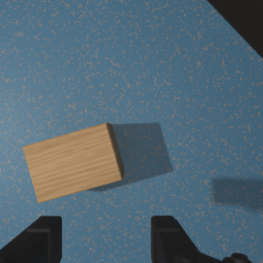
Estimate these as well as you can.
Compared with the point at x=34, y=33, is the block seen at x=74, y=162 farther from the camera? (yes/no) no
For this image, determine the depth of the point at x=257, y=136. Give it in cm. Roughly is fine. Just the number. 26
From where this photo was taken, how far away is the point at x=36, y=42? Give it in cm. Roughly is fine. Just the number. 26
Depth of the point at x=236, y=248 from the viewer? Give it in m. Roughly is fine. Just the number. 0.26
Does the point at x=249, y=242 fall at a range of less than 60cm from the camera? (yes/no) yes
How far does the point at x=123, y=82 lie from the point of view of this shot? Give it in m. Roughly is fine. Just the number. 0.26
